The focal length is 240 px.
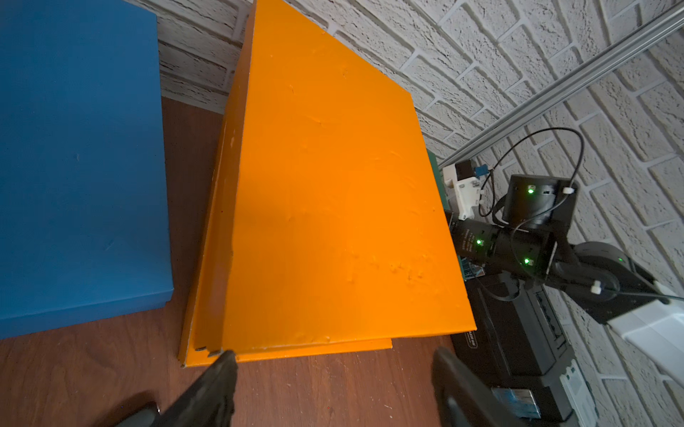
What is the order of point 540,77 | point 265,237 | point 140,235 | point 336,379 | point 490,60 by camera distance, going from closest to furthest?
point 265,237, point 140,235, point 336,379, point 490,60, point 540,77

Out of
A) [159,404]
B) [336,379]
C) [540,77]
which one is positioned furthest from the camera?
[540,77]

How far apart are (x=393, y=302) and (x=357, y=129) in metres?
0.165

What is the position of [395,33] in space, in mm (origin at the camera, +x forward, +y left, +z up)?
(429, -105, 310)

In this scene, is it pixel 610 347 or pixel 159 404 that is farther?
pixel 610 347

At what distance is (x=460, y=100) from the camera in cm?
60.5

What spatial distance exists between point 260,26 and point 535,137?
755mm

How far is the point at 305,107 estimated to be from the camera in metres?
0.217

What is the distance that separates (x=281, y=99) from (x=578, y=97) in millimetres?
776

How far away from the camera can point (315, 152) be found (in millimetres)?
206

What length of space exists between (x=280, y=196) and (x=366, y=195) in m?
0.088

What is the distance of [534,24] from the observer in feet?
1.512

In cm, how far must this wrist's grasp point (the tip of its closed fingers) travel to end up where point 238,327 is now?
6.0

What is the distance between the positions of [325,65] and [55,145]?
0.252 m

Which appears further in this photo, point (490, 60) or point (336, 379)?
point (490, 60)

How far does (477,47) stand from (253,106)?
20.35 inches

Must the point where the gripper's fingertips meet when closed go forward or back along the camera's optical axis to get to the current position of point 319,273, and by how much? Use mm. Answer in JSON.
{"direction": "forward", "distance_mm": 72}

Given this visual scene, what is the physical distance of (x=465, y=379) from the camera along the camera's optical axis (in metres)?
0.074

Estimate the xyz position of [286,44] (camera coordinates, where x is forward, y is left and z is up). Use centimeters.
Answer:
(23.0, 4.9, 15.7)

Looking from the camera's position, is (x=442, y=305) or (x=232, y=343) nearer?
(x=232, y=343)

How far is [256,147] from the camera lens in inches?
6.80

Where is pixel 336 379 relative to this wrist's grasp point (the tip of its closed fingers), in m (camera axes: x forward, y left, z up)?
(0.291, 0.001, -0.194)

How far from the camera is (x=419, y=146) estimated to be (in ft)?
1.066

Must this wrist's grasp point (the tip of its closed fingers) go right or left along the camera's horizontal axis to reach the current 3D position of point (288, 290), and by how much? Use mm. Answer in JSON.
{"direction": "left", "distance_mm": 31}

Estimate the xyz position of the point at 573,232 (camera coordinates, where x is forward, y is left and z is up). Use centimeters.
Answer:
(58.3, -57.6, -3.1)

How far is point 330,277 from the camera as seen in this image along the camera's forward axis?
17.2 cm

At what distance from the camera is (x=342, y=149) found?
0.229m
